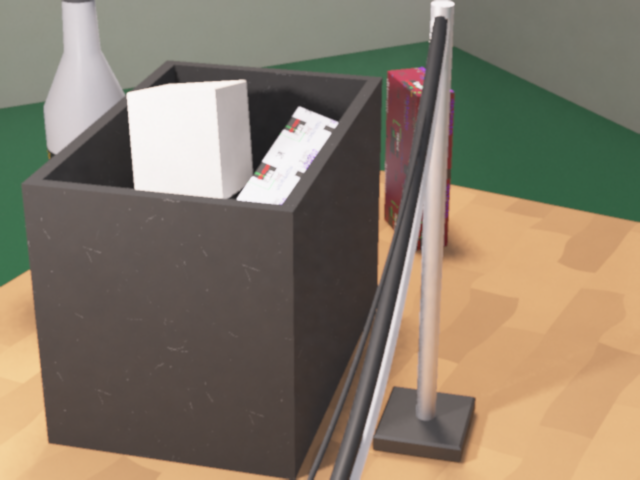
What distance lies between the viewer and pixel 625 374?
113.1 centimetres

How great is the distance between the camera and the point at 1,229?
11.684 feet

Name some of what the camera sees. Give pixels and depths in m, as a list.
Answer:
- box [191,138]: 0.998 m

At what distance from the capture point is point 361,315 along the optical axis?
118.3cm

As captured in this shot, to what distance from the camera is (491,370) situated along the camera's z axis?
113.6 centimetres

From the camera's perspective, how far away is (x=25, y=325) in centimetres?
120.7

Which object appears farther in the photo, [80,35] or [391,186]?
[391,186]

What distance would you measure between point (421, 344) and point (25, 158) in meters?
3.19

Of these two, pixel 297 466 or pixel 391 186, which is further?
pixel 391 186

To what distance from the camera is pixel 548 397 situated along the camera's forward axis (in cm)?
109.7

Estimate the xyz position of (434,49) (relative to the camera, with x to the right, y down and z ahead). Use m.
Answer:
(0.077, -0.129, 0.894)

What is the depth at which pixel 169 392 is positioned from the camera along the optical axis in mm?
986

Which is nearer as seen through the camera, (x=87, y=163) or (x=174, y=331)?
(x=174, y=331)

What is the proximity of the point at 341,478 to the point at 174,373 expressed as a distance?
28.1 cm

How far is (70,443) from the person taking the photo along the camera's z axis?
1029 mm

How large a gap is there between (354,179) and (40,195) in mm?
271

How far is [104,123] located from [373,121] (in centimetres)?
23.5

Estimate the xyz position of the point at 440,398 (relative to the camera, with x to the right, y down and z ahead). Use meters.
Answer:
(0.097, 0.128, 1.067)
